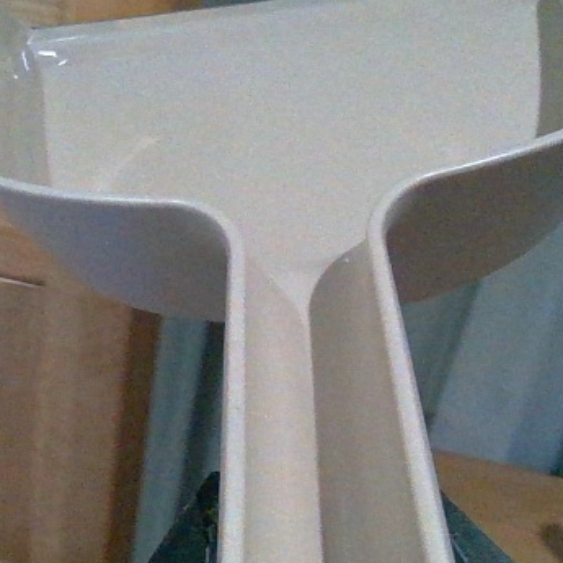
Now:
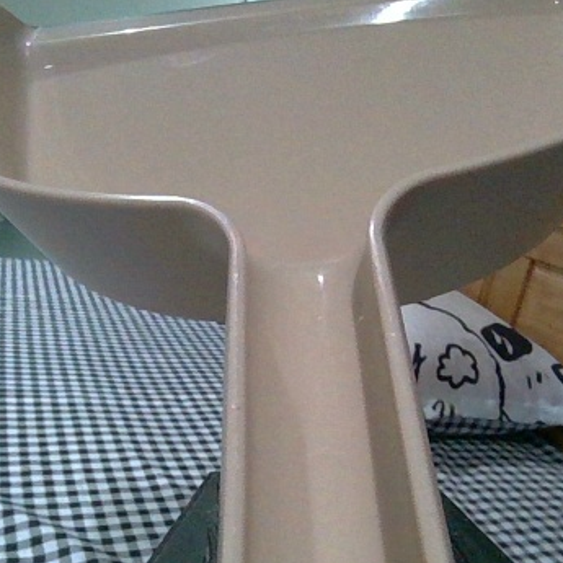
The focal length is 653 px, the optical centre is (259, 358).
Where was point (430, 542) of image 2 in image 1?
on the gripper
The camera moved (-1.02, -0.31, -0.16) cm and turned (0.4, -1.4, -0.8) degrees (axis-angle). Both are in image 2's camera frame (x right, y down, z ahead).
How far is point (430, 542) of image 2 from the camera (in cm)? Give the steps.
Match in image 1: it moves with the camera, so can't triangulate
Depth by eye ~ 7.5 cm
